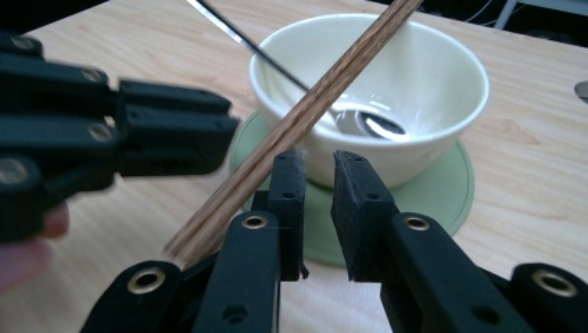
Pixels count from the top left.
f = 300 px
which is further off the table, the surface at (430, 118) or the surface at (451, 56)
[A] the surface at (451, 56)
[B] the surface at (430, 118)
A

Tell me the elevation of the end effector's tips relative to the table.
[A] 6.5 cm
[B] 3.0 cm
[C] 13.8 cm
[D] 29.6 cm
A

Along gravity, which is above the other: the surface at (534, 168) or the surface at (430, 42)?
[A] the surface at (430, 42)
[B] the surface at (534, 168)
A

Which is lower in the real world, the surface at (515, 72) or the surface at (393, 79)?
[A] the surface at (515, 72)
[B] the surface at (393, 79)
A

